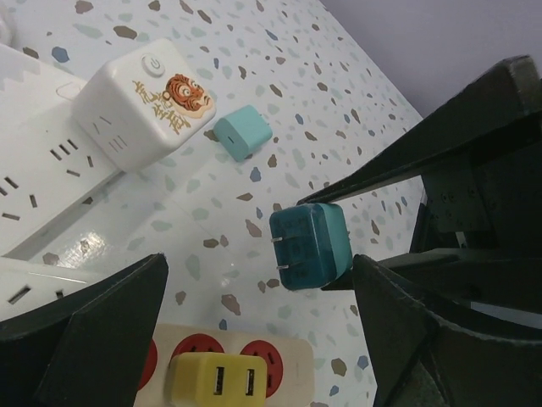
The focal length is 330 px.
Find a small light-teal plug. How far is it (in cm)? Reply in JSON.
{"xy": [242, 136], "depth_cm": 30.9}
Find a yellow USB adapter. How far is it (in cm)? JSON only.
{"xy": [212, 381], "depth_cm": 16.0}
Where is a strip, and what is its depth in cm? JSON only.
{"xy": [295, 366], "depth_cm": 24.3}
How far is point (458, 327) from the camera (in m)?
0.070
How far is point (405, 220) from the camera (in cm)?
46.1
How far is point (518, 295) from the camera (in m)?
0.120
